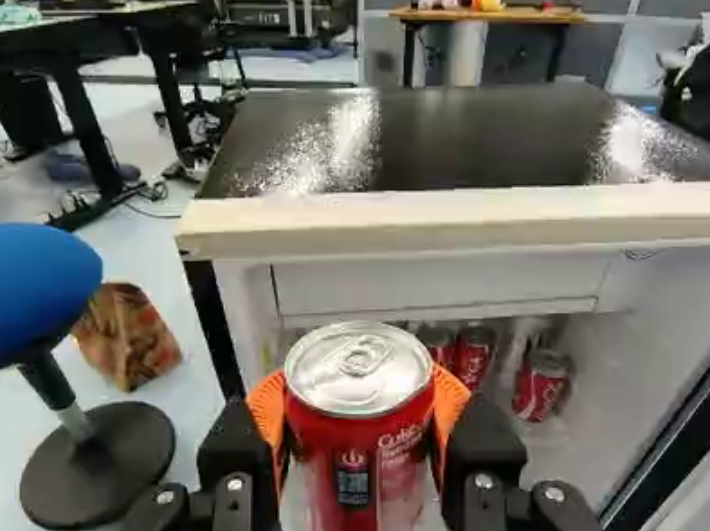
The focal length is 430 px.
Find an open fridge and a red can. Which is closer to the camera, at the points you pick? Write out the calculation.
Open fridge: pixel (483, 143), depth ≈ 39.8 cm
Red can: pixel (352, 486), depth ≈ 16.3 cm
Comparison: 16.3 < 39.8
Closer: red can
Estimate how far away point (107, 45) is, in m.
1.747
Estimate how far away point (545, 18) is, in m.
2.268
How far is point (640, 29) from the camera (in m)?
2.647
